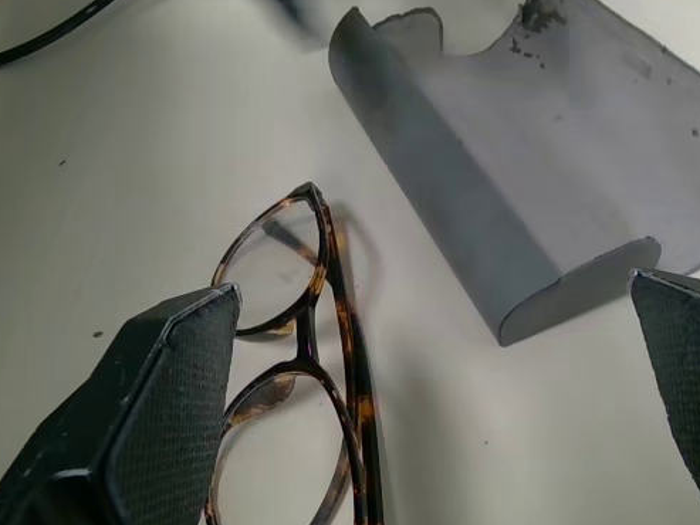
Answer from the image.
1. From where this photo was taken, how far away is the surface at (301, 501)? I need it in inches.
Looks like 5.7 in.
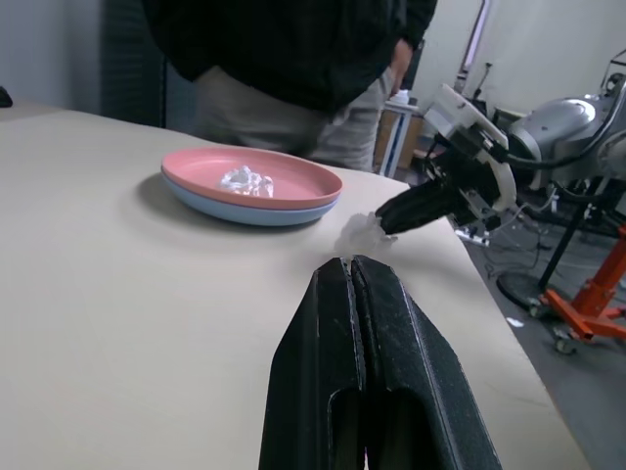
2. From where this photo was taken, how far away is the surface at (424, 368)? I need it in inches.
Looks like 2.4 in.
